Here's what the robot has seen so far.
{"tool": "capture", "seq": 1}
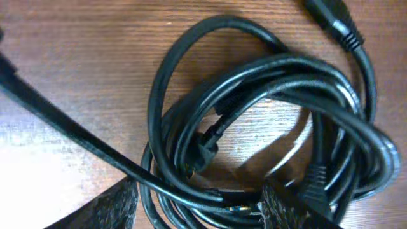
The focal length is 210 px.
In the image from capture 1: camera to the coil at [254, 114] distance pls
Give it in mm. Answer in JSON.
{"value_mm": 124}
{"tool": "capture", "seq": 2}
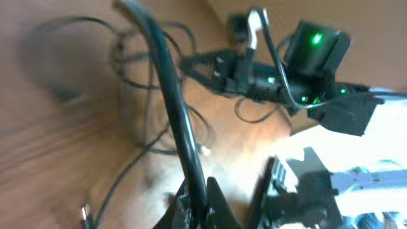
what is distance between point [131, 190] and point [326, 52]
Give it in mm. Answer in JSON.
{"value_mm": 328}
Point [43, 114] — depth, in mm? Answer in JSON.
{"value_mm": 256}
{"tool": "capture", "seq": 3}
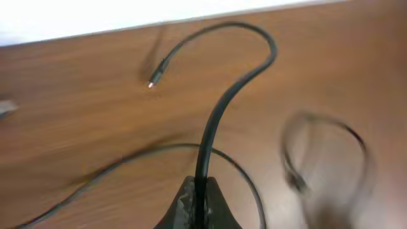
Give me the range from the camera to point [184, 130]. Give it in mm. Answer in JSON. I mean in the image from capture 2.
{"value_mm": 74}
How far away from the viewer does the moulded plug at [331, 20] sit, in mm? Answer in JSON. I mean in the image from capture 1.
{"value_mm": 107}
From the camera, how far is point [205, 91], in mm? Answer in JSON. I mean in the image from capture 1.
{"value_mm": 102}
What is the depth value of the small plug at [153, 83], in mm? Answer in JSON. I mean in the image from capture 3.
{"value_mm": 303}
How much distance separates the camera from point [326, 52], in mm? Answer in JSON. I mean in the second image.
{"value_mm": 274}
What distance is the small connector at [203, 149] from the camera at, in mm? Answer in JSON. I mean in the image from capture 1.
{"value_mm": 113}
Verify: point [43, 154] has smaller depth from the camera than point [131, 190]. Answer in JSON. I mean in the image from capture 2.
{"value": true}
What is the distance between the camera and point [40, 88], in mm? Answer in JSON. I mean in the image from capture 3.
{"value_mm": 267}
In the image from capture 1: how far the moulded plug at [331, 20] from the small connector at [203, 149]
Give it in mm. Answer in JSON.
{"value_mm": 96}
